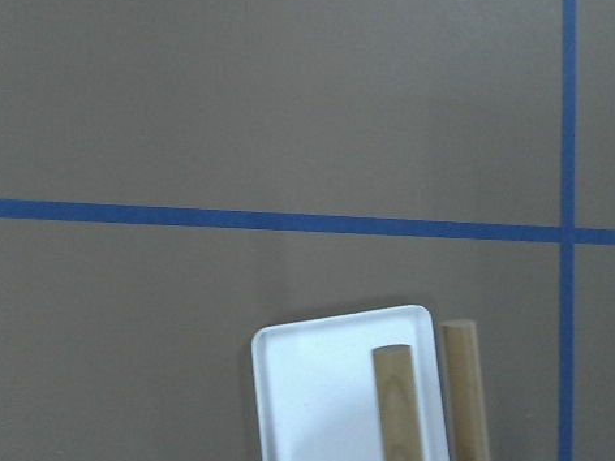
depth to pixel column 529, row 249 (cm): 38.2
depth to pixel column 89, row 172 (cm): 32.8
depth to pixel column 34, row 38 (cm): 32.6
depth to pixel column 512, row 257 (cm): 37.9
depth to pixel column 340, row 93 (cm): 36.1
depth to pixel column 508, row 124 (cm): 38.4
